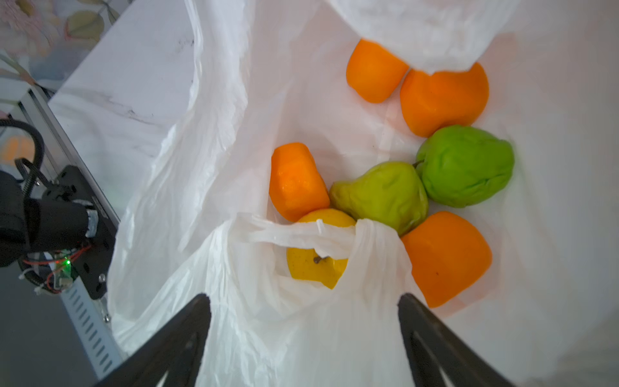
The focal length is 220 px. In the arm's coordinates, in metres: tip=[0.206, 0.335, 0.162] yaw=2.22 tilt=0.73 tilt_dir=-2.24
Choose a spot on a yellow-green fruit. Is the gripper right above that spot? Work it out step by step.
Yellow-green fruit: pixel (325, 272)
Spot straight below the gripper: (323, 274)
Error right in the picture ≈ 0.002 m
Error up in the picture ≈ 0.002 m
Picture right, in the arm's axes = (cos(yaw), sin(yaw)) = (cos(2.22), sin(2.22)) = (-0.605, 0.797)
Picture up, in the arm's axes = (-sin(yaw), cos(yaw)) = (-0.797, -0.605)
Move = error right * picture right + error up * picture up = 0.002 * (-0.605, 0.797) + 0.002 * (-0.797, -0.605) = (-0.003, 0.000) m
Target = tip + move = (0.206, 0.335) + (-0.003, 0.000) = (0.203, 0.335) m
Length of the move = sqrt((-0.003)^2 + 0.000^2) = 0.003 m
Lined up (within 0.02 m)? 0.003 < 0.02, so yes
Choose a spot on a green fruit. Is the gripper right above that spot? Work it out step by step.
Green fruit: pixel (465, 162)
Spot straight below the gripper: (323, 274)
Error right in the picture ≈ 0.118 m
Error up in the picture ≈ 0.083 m
Picture right, in the arm's axes = (cos(yaw), sin(yaw)) = (cos(2.22), sin(2.22)) = (-0.605, 0.797)
Picture up, in the arm's axes = (-sin(yaw), cos(yaw)) = (-0.797, -0.605)
Move = error right * picture right + error up * picture up = 0.118 * (-0.605, 0.797) + 0.083 * (-0.797, -0.605) = (-0.138, 0.044) m
Target = tip + move = (0.206, 0.335) + (-0.138, 0.044) = (0.068, 0.379) m
Length of the move = sqrt((-0.138)^2 + 0.044^2) = 0.145 m
Lined up (within 0.02 m)? 0.145 >= 0.02, so no
